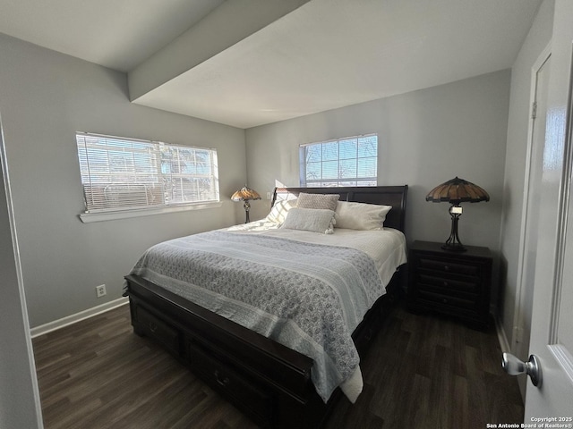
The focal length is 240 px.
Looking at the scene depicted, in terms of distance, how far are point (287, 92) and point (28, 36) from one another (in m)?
2.27

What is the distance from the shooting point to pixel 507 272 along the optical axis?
6.68 ft

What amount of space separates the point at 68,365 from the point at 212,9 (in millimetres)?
2918

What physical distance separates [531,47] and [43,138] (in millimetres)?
3930

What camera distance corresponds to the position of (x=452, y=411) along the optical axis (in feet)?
4.52

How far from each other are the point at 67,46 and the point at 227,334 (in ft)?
9.38

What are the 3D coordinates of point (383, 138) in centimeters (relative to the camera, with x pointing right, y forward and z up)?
(118, 291, 93)

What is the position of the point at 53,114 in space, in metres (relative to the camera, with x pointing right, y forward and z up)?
(-2.18, 2.23, 0.93)

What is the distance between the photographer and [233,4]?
167 cm

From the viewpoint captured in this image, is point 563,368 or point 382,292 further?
point 382,292

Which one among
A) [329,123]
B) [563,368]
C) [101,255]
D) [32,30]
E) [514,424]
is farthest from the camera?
[329,123]

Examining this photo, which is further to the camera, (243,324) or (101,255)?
(101,255)

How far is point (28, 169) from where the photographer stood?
2.12m

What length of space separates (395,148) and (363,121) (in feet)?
1.74

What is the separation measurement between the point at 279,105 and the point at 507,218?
2.67 meters

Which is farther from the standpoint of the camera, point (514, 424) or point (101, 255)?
point (101, 255)

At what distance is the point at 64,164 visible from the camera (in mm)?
2328

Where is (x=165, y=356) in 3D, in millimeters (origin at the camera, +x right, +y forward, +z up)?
(-971, 1917, -1136)

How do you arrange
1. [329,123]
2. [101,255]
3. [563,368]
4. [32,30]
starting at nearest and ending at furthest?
1. [563,368]
2. [32,30]
3. [101,255]
4. [329,123]

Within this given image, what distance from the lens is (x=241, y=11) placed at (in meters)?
1.63

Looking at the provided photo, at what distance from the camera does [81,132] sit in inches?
94.7

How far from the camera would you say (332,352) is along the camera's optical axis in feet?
3.93

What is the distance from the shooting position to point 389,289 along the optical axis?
229 cm
